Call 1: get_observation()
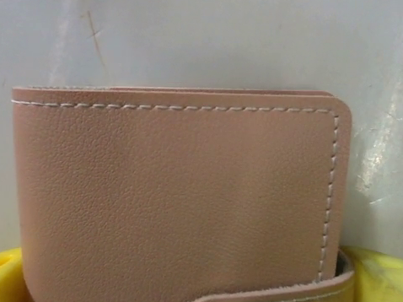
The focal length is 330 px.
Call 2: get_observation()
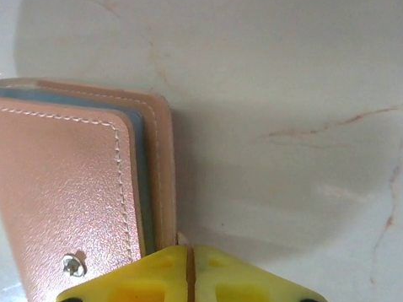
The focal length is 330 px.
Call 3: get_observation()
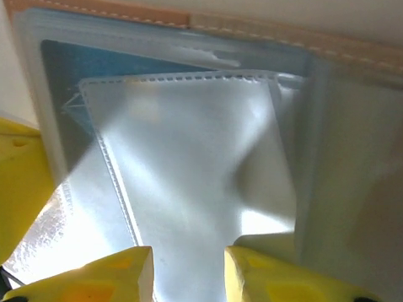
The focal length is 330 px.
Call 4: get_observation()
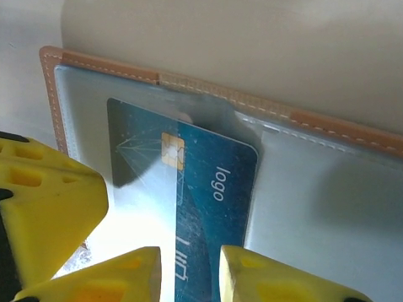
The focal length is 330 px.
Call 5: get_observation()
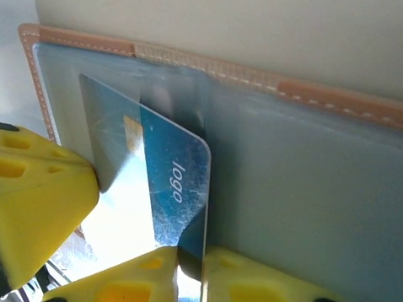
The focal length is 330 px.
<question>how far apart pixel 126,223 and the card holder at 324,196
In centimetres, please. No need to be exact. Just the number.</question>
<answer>7</answer>
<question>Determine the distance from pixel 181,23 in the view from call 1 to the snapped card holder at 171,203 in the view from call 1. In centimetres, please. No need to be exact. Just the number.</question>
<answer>5</answer>
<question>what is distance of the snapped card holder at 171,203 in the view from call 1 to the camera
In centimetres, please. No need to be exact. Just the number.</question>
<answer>7</answer>
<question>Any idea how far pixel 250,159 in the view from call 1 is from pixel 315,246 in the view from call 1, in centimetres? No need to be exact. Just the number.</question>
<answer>2</answer>
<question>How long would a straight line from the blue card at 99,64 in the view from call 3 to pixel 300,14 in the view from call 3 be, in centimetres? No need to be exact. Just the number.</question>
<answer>5</answer>
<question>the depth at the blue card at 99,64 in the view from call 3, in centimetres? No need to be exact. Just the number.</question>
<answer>9</answer>
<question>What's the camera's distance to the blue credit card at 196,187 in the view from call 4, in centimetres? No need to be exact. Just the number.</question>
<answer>10</answer>
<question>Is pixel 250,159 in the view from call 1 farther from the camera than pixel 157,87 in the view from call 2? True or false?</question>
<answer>false</answer>
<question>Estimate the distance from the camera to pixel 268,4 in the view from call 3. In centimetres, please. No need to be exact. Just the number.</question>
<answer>6</answer>
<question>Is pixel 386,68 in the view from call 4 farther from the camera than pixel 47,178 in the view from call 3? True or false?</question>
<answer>false</answer>
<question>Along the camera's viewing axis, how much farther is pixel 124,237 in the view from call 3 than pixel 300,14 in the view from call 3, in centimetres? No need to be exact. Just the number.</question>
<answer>6</answer>
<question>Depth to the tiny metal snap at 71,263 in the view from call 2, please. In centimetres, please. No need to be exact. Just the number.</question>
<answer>11</answer>
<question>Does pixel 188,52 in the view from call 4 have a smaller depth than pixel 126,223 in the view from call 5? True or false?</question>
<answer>true</answer>
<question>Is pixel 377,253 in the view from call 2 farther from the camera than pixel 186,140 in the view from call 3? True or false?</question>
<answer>true</answer>
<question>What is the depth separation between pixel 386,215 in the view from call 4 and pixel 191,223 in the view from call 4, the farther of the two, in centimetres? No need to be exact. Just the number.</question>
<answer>4</answer>
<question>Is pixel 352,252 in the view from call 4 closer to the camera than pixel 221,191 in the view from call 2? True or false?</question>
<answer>true</answer>
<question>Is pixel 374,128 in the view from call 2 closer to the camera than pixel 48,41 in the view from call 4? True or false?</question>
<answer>true</answer>
